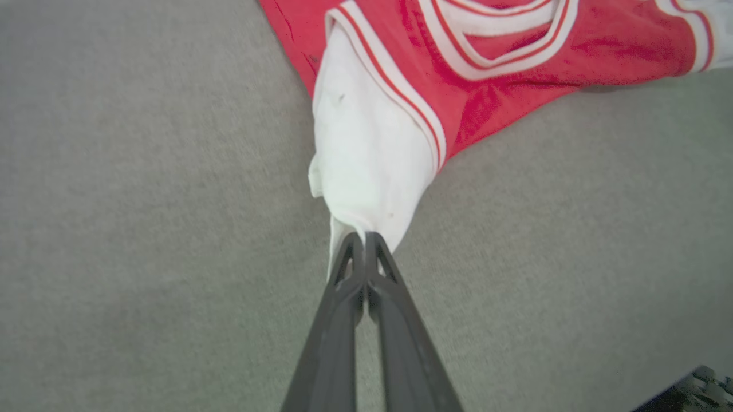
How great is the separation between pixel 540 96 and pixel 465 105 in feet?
0.23

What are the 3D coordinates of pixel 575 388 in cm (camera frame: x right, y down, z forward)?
(13.5, 12.1, 17.3)

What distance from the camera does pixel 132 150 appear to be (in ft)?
0.60

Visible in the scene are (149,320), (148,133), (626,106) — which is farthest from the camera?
(626,106)

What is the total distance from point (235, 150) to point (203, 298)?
0.09 metres

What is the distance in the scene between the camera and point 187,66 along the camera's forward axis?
0.21 meters

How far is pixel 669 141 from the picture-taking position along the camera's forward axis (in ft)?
0.76

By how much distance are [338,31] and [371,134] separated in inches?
2.35

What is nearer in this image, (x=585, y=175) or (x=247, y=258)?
(x=247, y=258)

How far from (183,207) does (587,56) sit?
0.32 metres

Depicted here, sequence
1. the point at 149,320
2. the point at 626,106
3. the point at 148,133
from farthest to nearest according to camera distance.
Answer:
1. the point at 626,106
2. the point at 148,133
3. the point at 149,320

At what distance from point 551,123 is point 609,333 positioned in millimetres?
156

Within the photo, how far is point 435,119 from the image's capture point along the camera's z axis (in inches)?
5.69

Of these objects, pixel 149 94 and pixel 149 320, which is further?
pixel 149 94

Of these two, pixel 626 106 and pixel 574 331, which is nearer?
pixel 574 331

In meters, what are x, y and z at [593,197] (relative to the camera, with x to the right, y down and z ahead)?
(0.171, -0.002, 0.205)

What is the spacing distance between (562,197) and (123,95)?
32.6 cm

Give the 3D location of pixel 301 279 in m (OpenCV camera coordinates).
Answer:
(-0.037, 0.047, 0.165)

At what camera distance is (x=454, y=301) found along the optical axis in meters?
0.17

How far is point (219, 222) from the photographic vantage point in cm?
17.0

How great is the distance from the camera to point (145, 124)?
189 millimetres

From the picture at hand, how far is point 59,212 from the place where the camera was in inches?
6.54

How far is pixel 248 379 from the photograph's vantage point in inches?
5.90
